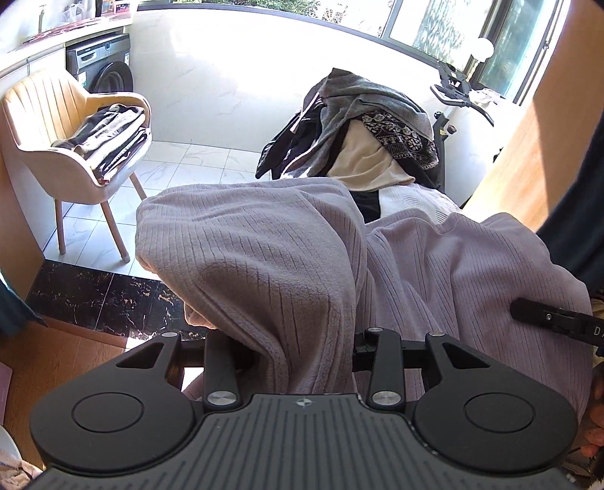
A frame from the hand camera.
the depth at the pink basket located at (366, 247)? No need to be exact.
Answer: I don't see a pink basket.
